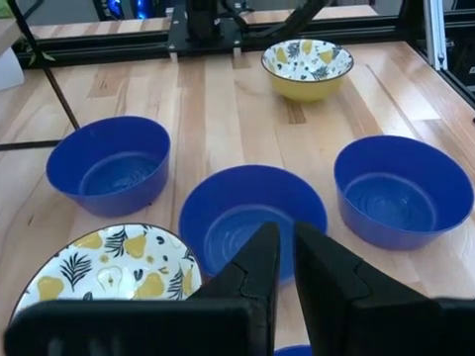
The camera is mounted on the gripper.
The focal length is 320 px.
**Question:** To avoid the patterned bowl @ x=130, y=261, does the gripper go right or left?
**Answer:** right

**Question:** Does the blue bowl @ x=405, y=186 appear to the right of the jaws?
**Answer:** yes

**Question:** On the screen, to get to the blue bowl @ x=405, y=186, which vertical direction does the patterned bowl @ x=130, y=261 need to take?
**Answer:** up

